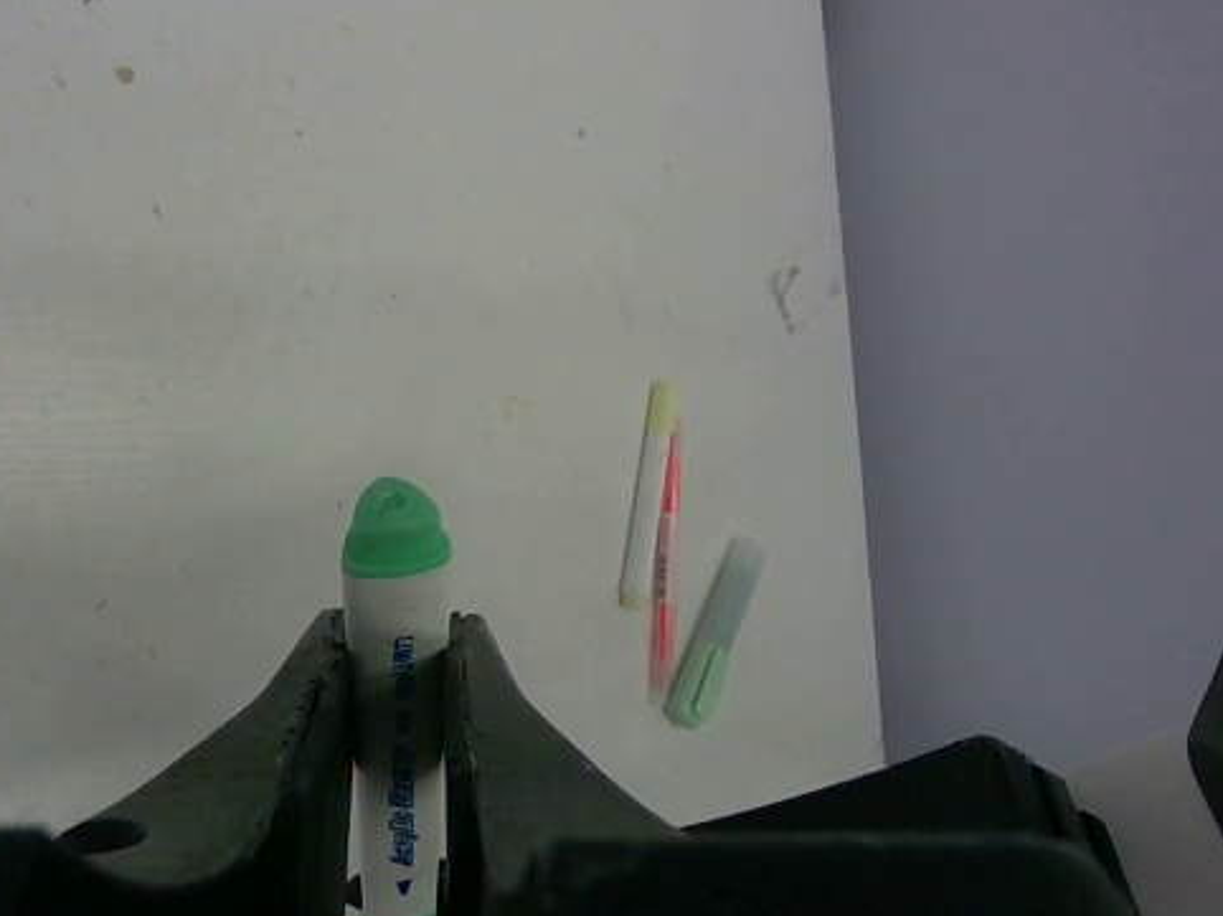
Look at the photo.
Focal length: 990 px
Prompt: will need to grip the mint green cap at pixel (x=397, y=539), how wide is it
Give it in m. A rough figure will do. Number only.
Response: 0.01

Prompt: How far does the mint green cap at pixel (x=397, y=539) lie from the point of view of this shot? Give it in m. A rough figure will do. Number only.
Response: 0.12

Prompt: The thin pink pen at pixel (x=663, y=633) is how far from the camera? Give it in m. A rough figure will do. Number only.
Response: 0.53

